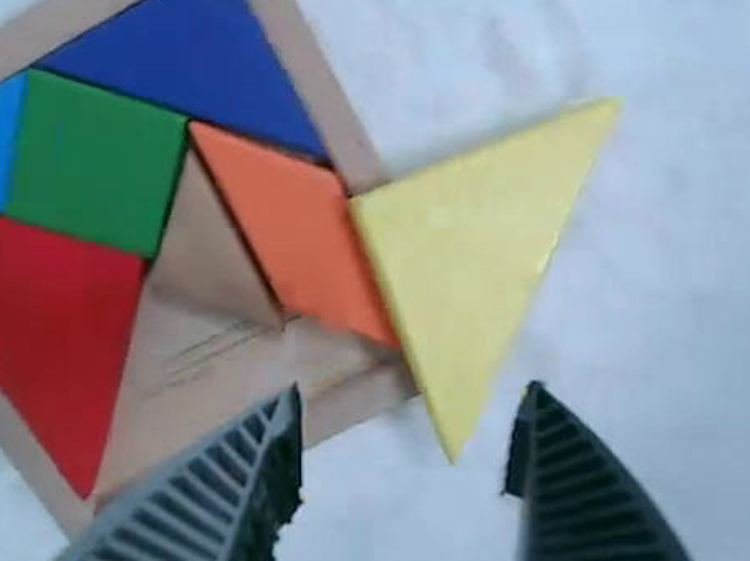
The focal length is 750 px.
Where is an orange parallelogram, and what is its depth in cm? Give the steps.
Location: (300, 232)
Endpoints: (253, 258), (349, 206)
Size in the image = √((349 - 253)² + (258 - 206)²) = 109 px
True size ≈ 2.6 cm
Distance from the camera = focal length × true size / size in the image = 750 × 2.6 / 109 = 17.9 cm
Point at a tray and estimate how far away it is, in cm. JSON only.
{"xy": [101, 0], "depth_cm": 16.8}
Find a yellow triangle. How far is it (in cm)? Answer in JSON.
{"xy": [480, 265], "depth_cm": 17.4}
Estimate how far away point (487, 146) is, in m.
0.171
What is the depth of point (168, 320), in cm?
18.7
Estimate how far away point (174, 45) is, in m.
0.166
